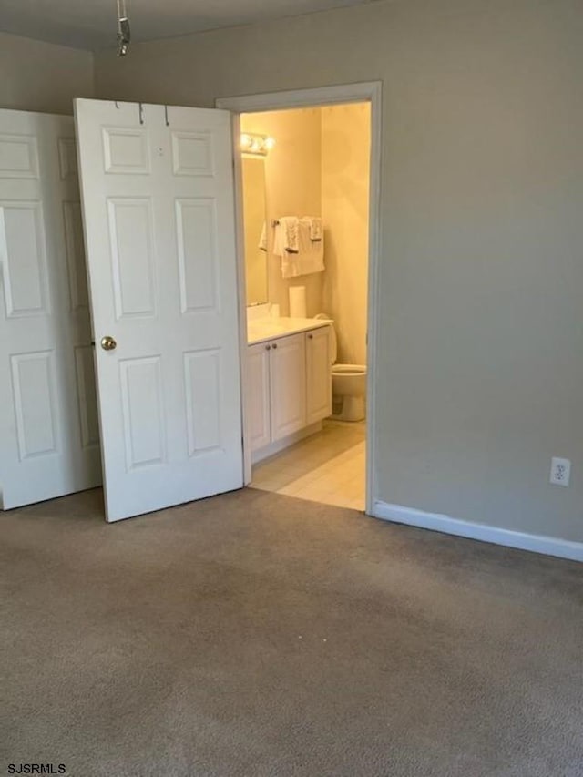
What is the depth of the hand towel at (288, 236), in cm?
512.9
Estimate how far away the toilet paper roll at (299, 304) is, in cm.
535.9
